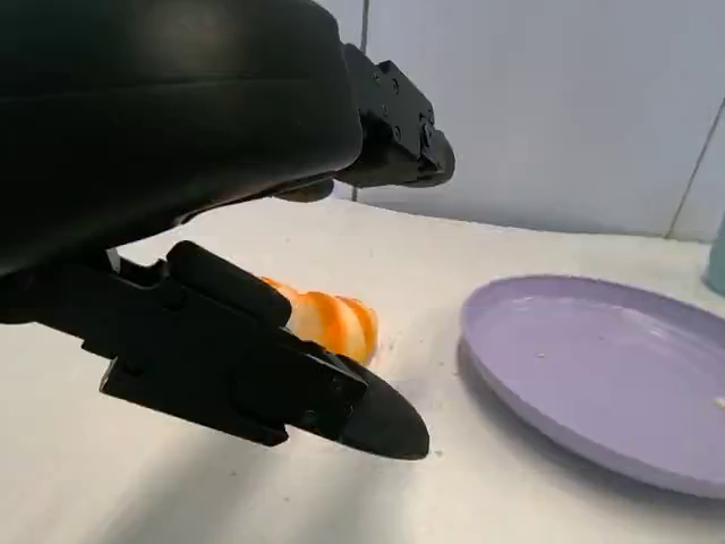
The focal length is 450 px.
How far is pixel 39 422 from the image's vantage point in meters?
0.222

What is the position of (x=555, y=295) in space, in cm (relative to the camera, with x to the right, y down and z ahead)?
(14.5, 1.7, 34.6)

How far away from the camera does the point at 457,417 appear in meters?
0.249

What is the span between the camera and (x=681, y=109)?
0.482 m

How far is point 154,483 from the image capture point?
19.6 cm

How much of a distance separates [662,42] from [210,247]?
19.83 inches

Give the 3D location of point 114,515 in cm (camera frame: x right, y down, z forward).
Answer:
(-10.4, 9.9, 18.1)

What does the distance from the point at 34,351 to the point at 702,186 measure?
2.178 ft

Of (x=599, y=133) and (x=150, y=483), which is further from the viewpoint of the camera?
(x=599, y=133)

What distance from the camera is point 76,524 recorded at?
0.176m

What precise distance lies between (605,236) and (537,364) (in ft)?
1.117

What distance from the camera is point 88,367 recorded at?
26.2cm

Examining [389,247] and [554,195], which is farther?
[554,195]

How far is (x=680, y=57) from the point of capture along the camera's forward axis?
45.9 centimetres

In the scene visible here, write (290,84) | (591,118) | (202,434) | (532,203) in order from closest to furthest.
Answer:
(290,84)
(202,434)
(591,118)
(532,203)

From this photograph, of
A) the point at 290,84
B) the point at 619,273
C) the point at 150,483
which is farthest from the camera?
the point at 619,273

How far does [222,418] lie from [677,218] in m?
0.615

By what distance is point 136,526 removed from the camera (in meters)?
0.177

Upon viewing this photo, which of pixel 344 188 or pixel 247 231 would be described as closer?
pixel 247 231

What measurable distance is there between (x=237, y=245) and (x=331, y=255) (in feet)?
0.307

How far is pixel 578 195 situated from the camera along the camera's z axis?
1.790ft

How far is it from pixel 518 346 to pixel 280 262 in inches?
8.76

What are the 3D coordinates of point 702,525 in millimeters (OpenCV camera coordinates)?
(148, 112, 195)
